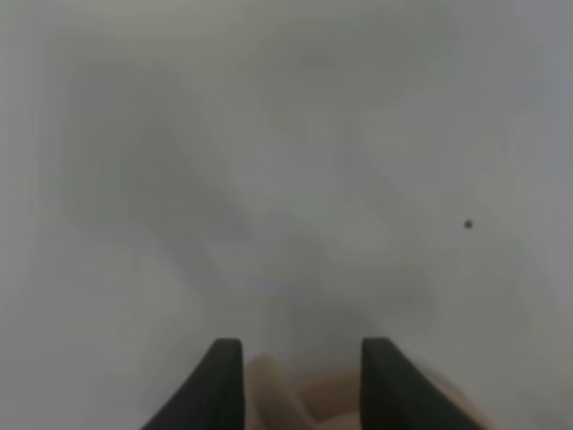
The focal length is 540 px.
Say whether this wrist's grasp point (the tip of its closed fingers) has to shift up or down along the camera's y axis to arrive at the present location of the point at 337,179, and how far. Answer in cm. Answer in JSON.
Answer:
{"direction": "up", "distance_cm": 4.4}

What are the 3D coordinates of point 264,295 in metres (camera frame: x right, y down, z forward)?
(-0.009, 0.026, 0.187)

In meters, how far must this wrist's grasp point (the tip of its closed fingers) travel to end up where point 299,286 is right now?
0.064

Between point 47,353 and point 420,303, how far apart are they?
0.127m

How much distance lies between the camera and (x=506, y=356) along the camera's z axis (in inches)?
7.62

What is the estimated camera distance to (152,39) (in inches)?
7.32

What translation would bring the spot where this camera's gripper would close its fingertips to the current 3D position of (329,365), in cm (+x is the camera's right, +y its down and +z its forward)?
(1.0, 2.0, 6.3)

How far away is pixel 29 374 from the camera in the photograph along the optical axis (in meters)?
0.179

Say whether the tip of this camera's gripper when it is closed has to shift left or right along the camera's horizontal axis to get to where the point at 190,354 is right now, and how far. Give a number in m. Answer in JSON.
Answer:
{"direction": "left", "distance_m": 0.037}

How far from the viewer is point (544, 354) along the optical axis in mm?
195

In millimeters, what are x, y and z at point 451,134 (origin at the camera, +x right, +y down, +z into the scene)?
(58, -30, 195)

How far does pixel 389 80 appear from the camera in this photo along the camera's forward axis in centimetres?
19.3

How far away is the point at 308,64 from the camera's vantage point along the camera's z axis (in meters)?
0.190

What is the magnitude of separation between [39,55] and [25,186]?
0.145 ft

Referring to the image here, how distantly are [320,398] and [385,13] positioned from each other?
135mm

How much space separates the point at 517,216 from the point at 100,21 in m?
0.160

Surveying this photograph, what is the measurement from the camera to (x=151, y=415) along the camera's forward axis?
8.7cm

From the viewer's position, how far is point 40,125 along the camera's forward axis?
7.21 inches

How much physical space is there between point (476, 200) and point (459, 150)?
0.019m

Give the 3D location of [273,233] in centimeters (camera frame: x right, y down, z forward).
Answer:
(-0.6, 0.5, 18.8)

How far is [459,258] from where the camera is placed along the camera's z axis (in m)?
0.194

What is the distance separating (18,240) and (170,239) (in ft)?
0.161
